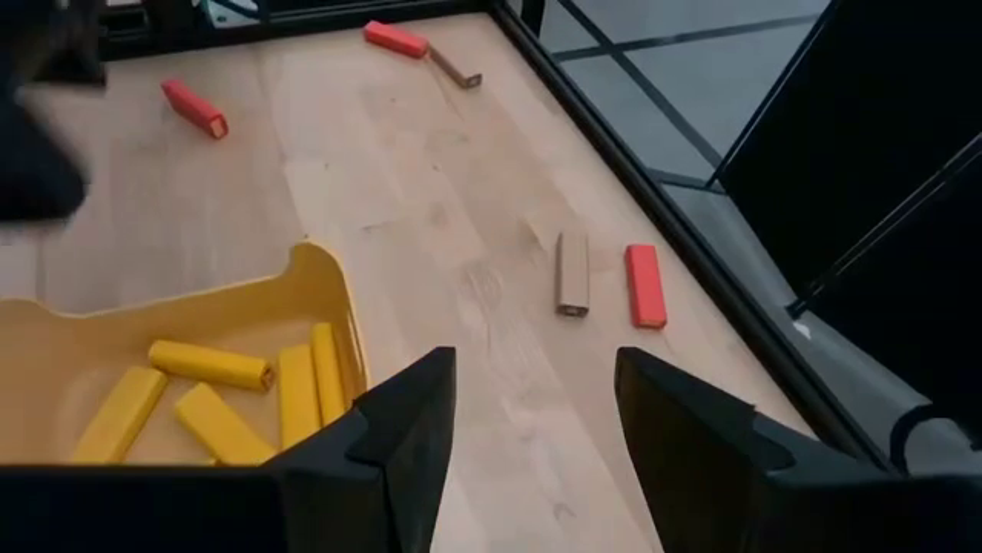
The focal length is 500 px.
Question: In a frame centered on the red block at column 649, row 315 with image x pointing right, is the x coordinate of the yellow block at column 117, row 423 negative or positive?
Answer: negative

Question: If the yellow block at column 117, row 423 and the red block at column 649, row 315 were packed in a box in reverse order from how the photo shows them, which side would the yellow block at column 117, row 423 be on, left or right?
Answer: right

